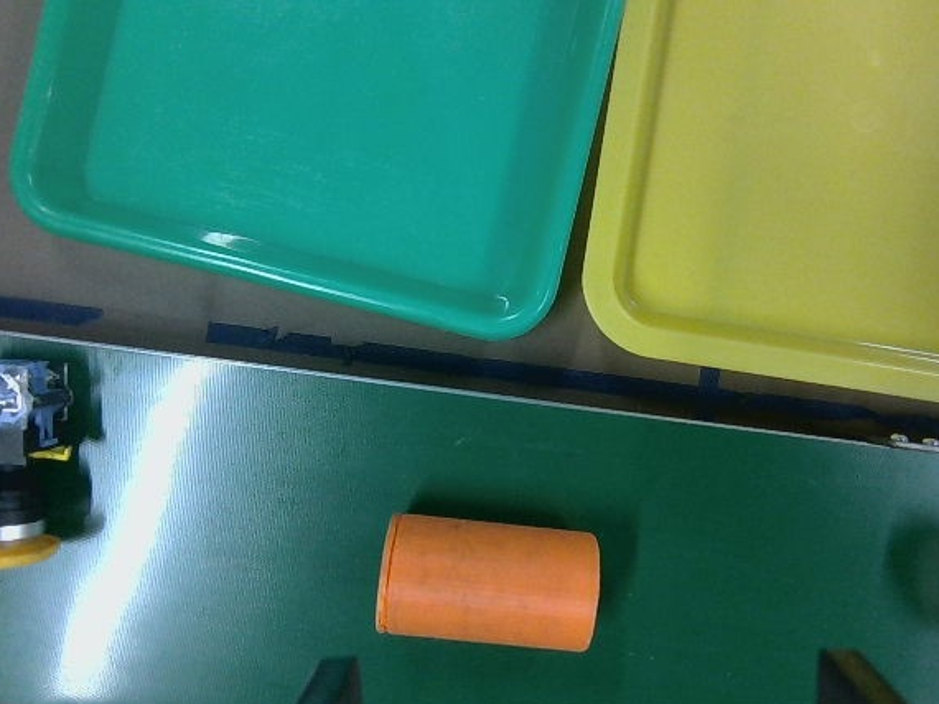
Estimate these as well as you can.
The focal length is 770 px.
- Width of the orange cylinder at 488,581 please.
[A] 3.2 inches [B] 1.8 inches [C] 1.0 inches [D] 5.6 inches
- B
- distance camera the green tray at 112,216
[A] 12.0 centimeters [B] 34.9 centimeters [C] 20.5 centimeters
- B
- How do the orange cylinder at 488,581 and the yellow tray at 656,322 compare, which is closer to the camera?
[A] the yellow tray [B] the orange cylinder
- B
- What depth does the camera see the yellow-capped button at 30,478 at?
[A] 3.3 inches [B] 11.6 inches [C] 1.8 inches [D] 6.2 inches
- B
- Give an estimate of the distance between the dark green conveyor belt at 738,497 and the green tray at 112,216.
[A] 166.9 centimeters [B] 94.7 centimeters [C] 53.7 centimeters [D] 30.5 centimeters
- D
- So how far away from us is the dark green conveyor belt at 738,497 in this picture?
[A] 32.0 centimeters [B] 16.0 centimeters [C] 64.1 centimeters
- A
